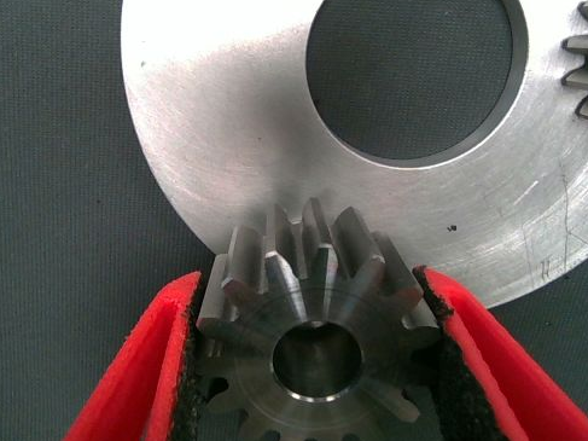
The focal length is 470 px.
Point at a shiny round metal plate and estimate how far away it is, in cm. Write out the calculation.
Position in the image: (506, 209)
Edge pixels: (127, 91), (580, 91)
Size in the image = 580 - 127 = 453 px
Actual size ≈ 10.0 cm
Depth = focal length * actual size / size in the image = 470 * 10.0 / 453 = 10.4 cm
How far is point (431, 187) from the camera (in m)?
0.110
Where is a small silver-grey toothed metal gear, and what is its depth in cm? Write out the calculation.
Position in the image: (315, 317)
Edge pixels: (203, 302), (411, 357)
Size in the image = sqrt((411 - 203)^2 + (357 - 302)^2) = 215 px
Actual size ≈ 3.7 cm
Depth = focal length * actual size / size in the image = 470 * 3.7 / 215 = 8.1 cm
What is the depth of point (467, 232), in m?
0.113
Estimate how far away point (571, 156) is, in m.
0.106
